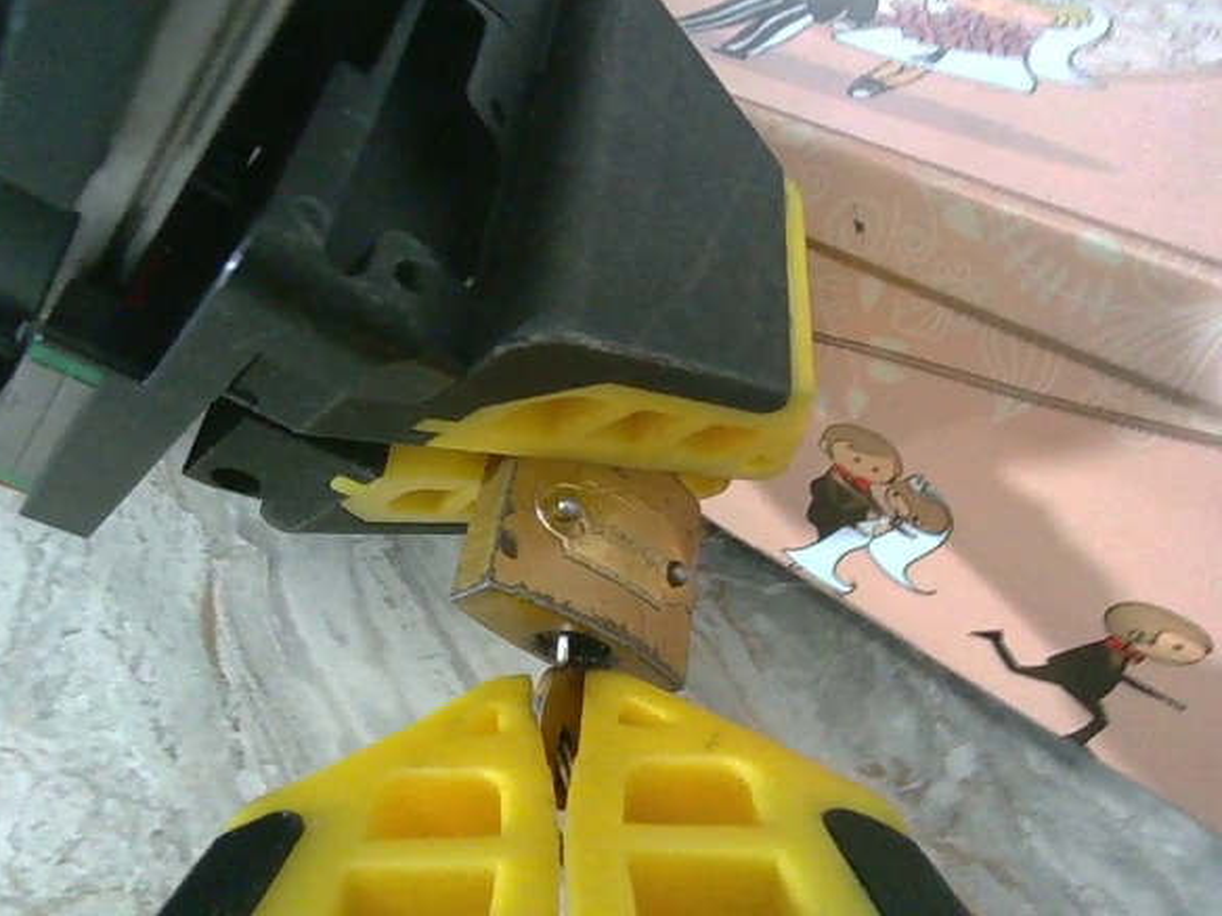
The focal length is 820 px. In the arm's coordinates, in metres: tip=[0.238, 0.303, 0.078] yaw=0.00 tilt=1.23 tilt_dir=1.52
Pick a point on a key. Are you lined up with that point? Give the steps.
Key: pixel (556, 701)
Spot straight below the gripper: (563, 723)
Gap right in the image ≈ -0.002 m
Gap up in the image ≈ -0.002 m
Image right, in the arm's axes = (cos(yaw), sin(yaw)) = (cos(0.00), sin(0.00)) = (1.000, 0.000)
Image up, in the arm's axes = (-sin(yaw), cos(yaw)) = (0.000, 1.000)
Move = gap right × image right + gap up × image up = -0.002 × (1.000, 0.000) + (-0.002) × (0.000, 1.000) = (-0.002, -0.002) m
Target = tip + move = (0.238, 0.303) + (-0.002, -0.002) = (0.236, 0.301) m
Length of the move = √((-0.002)² + (-0.002)²) = 0.003 m
Lined up (within 0.02 m)? 0.003 < 0.02, so yes
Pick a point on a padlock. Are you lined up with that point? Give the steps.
Padlock: pixel (585, 577)
Spot straight below the gripper: (563, 723)
Gap right in the image ≈ 0.001 m
Gap up in the image ≈ 0.010 m
Image right, in the arm's axes = (cos(yaw), sin(yaw)) = (cos(0.00), sin(0.00)) = (1.000, 0.000)
Image up, in the arm's axes = (-sin(yaw), cos(yaw)) = (0.000, 1.000)
Move = gap right × image right + gap up × image up = 0.001 × (1.000, 0.000) + 0.010 × (0.000, 1.000) = (0.001, 0.010) m
Target = tip + move = (0.238, 0.303) + (0.001, 0.010) = (0.239, 0.313) m
Length of the move = √(0.001² + 0.010²) = 0.010 m
Lined up (within 0.02 m)? 0.010 < 0.02, so yes
